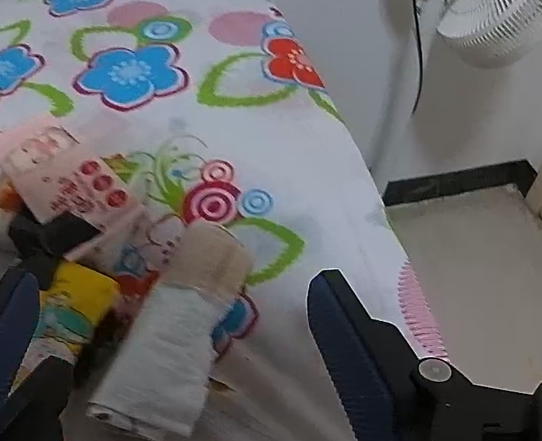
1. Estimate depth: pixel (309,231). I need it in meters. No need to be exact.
Approx. 0.22 meters.
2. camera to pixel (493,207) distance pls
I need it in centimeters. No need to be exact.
Approx. 122 centimeters.
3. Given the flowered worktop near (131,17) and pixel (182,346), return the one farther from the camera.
The flowered worktop near (131,17).
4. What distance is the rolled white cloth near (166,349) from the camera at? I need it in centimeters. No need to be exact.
Approx. 15 centimeters.
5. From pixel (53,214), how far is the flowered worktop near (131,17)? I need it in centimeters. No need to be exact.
Approx. 25 centimeters.
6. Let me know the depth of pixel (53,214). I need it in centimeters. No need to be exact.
Approx. 17 centimeters.
